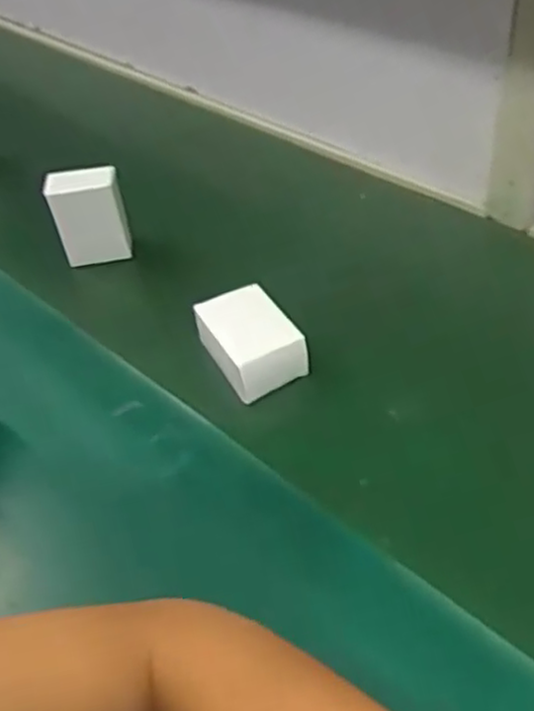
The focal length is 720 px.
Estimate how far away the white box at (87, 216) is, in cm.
76.0
